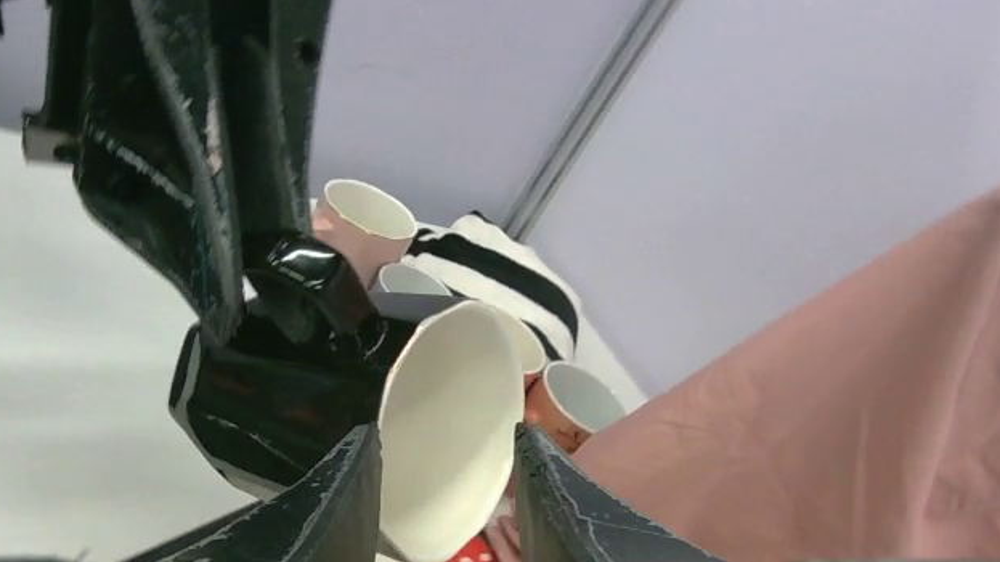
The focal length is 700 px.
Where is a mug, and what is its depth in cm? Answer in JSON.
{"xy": [365, 223], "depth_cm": 59.2}
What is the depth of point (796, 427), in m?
0.382
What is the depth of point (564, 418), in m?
0.503
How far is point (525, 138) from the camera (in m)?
0.919
